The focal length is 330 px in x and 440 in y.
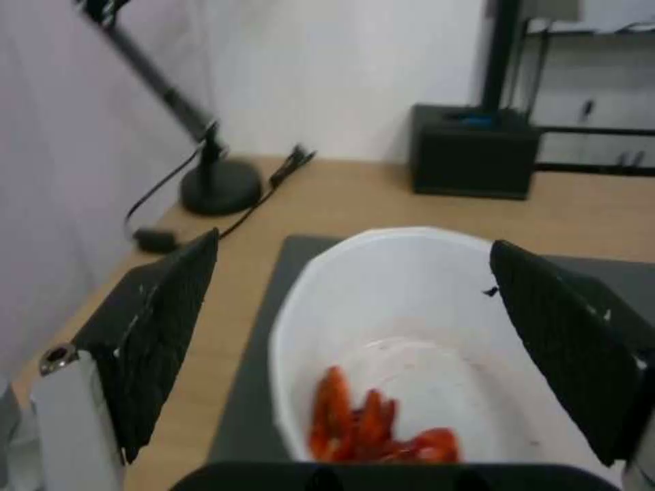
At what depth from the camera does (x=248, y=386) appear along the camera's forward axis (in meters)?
0.32

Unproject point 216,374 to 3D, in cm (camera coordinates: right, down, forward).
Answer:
(-11.0, 9.6, 33.1)

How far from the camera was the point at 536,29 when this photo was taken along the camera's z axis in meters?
2.35

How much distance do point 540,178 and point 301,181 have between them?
1.557 ft

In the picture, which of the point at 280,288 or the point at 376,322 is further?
the point at 280,288

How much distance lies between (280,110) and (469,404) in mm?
570

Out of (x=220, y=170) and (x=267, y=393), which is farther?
(x=220, y=170)

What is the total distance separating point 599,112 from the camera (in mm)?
2613

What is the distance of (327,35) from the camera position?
641mm

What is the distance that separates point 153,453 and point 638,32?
324.6cm

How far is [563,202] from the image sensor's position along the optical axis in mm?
584

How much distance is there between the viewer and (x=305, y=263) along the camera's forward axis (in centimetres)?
45.8

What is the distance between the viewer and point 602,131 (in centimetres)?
266.1

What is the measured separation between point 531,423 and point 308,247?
0.31 m

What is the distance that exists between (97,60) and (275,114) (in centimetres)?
35.6

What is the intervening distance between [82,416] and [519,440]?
1.004ft

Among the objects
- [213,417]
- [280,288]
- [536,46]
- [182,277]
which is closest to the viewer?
[182,277]

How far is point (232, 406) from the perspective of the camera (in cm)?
30.5

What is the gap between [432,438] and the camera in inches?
9.47

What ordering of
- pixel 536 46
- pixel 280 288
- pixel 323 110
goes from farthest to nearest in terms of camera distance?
pixel 536 46 > pixel 323 110 > pixel 280 288

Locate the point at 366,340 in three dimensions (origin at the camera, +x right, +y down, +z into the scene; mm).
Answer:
(40, 70, 332)

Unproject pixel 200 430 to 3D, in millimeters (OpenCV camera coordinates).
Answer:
(-111, 121, 290)

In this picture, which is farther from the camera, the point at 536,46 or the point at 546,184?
the point at 536,46
